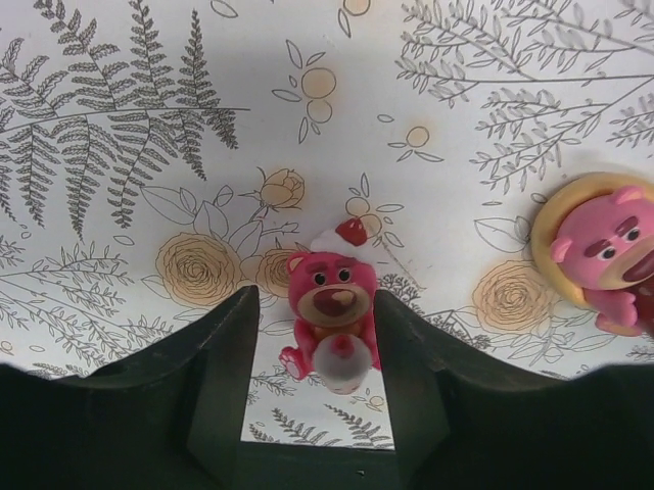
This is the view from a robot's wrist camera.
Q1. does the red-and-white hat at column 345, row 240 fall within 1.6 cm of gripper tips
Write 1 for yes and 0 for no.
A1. 0

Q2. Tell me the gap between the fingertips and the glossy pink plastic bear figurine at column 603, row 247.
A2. That's about 10.0 cm.

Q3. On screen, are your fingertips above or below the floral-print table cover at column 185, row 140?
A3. In the image, the fingertips are below the floral-print table cover at column 185, row 140.

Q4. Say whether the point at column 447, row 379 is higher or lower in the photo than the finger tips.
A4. The point at column 447, row 379 is lower in the photo.

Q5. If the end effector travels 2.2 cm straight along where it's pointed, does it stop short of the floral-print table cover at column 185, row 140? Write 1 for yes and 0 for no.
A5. 1

